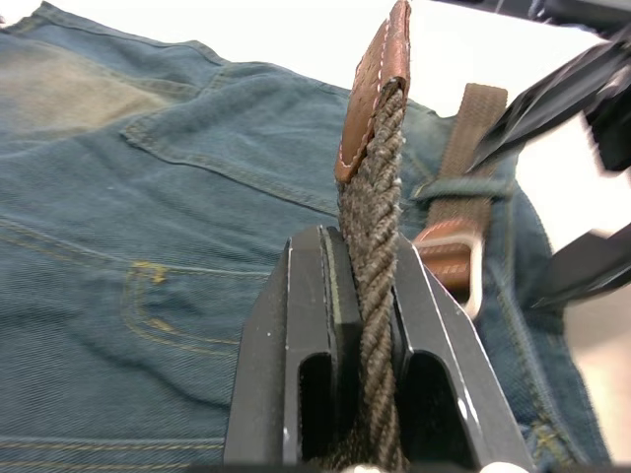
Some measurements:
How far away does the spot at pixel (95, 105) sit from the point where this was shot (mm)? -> around 311 mm
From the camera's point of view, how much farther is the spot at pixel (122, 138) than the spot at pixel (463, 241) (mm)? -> around 65 mm
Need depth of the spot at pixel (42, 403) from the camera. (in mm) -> around 152 mm
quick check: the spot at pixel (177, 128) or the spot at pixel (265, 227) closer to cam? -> the spot at pixel (265, 227)
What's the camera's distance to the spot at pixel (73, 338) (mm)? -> around 169 mm
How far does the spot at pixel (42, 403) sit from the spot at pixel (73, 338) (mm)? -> around 27 mm
